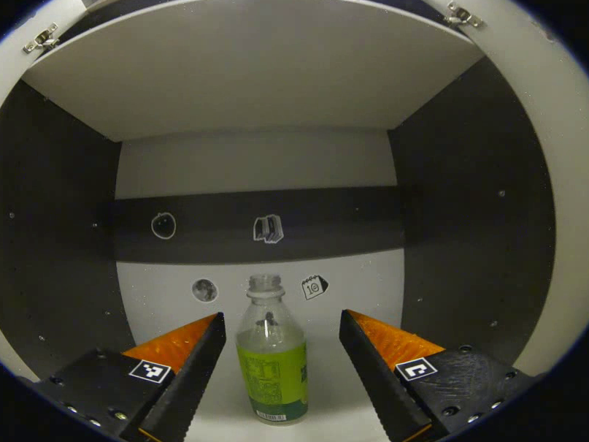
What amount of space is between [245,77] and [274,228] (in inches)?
8.90

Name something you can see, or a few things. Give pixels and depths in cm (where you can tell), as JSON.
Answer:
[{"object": "white shelf", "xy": [328, 391]}, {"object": "green label", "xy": [273, 362], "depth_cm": 15.1}, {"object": "grey cabinet", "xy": [254, 69], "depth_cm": 19.2}]

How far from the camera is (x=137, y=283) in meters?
0.296

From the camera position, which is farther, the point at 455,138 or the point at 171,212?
the point at 171,212

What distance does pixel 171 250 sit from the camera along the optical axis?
0.308 m

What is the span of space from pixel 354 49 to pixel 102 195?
0.387 metres

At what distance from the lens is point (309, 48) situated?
0.533ft

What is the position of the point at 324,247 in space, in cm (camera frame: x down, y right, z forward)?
(4.4, 4.4, 34.2)

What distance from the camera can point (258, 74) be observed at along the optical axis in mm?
202

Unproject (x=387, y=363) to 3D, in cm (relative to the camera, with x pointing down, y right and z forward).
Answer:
(7.3, 4.2, 8.1)

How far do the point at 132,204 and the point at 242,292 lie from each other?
227mm

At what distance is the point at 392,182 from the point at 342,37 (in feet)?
0.901

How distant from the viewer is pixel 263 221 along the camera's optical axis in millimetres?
330

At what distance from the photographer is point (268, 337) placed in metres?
0.161

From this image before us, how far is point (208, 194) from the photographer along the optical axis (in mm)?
320

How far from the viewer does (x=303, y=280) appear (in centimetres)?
33.4

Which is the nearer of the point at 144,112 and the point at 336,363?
the point at 144,112

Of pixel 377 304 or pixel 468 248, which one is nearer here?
pixel 468 248
